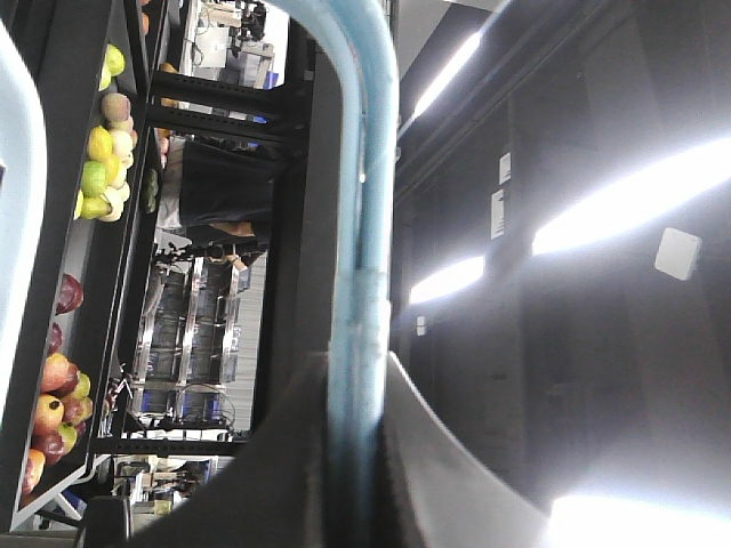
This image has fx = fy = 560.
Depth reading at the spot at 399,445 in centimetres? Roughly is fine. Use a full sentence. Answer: Along the camera's viewing axis, the spot at 399,445 is 8 centimeters out.
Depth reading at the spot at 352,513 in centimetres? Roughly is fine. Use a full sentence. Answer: Along the camera's viewing axis, the spot at 352,513 is 8 centimeters out.
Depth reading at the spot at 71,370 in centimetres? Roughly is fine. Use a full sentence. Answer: Along the camera's viewing axis, the spot at 71,370 is 117 centimeters out.
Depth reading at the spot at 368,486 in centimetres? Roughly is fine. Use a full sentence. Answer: Along the camera's viewing axis, the spot at 368,486 is 10 centimeters out.
